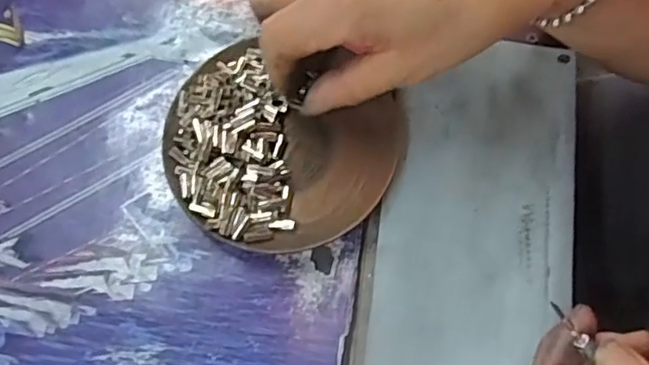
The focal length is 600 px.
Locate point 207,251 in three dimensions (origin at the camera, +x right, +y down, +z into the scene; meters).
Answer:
(-0.059, 0.035, 0.299)

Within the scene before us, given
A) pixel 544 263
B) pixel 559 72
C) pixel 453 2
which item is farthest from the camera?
pixel 559 72

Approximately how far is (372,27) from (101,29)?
7.01 inches

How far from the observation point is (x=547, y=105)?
1.032 ft

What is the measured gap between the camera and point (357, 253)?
296mm

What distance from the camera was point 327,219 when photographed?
29.4 cm

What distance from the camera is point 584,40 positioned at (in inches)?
12.16

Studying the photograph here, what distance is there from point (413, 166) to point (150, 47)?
162 mm

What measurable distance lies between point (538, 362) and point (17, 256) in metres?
0.247

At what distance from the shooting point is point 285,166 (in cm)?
30.8

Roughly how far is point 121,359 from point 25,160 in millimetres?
118

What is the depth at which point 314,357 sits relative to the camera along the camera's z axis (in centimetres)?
28.0

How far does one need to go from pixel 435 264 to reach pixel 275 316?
82 millimetres

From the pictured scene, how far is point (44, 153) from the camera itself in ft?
1.039

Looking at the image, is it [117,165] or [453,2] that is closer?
[453,2]

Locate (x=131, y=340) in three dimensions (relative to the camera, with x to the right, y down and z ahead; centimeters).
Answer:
(-9.2, 7.5, 28.5)

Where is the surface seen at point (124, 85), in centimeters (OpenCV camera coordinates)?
(-11.0, -5.3, 32.9)

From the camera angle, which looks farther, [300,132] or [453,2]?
[300,132]

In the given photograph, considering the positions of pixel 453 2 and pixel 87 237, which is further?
pixel 87 237

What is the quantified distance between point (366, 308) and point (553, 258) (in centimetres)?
9.4

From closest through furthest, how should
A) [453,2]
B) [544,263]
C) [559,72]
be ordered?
[453,2] < [544,263] < [559,72]

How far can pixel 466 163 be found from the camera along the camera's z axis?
30.5 centimetres

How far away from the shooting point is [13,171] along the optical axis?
0.314 meters
